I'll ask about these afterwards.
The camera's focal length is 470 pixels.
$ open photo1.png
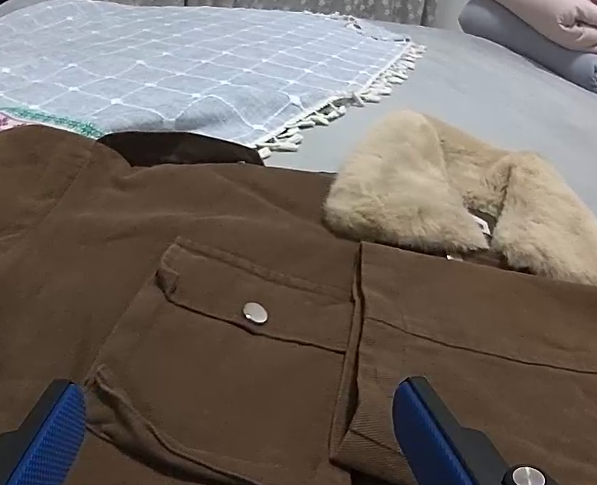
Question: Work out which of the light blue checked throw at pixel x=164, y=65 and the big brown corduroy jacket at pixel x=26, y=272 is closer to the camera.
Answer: big brown corduroy jacket

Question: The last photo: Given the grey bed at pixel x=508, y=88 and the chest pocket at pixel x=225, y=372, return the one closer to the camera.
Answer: chest pocket

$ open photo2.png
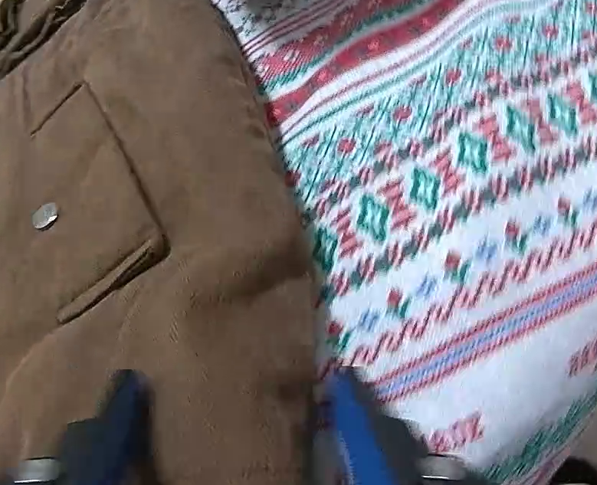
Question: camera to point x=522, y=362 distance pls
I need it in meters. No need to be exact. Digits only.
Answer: 0.10

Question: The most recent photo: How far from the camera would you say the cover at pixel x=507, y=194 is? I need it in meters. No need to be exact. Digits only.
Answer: 0.12

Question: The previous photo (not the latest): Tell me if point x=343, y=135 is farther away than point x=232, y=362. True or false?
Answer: true

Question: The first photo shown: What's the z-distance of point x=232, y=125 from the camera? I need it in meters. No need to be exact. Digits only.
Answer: 0.47

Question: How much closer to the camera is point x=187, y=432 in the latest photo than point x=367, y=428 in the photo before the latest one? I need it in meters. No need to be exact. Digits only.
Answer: 0.08

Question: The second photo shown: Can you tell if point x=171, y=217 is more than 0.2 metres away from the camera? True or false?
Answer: false

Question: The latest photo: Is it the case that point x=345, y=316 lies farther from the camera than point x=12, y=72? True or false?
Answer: false

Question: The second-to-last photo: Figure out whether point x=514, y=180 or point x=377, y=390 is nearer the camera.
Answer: point x=377, y=390

